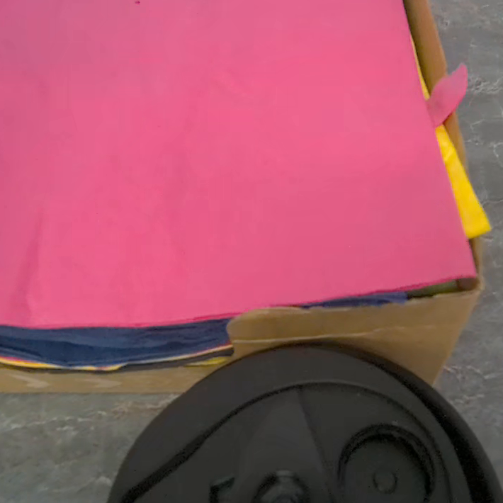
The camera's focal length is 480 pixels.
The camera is 152 millimetres above the work surface.
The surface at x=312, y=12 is 51 millimetres above the work surface.
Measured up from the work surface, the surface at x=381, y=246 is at 55 millimetres.
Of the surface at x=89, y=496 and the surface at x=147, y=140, the surface at x=147, y=140 is higher.
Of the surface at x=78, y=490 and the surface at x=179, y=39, the surface at x=78, y=490 is lower.
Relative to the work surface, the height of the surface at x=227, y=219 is 50 millimetres.
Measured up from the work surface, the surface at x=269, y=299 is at 51 millimetres.
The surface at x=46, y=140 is 50 millimetres above the work surface.
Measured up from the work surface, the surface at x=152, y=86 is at 50 millimetres.
